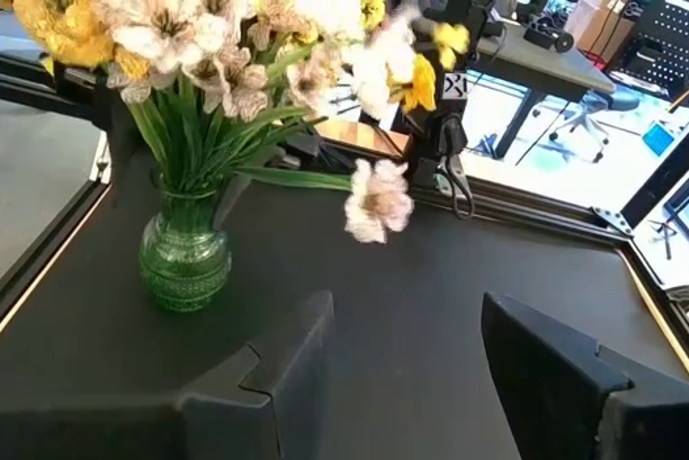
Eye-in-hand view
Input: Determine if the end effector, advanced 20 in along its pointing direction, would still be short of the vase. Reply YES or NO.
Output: NO
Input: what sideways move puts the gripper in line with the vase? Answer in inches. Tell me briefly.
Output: For the vase: 6.2 in left.
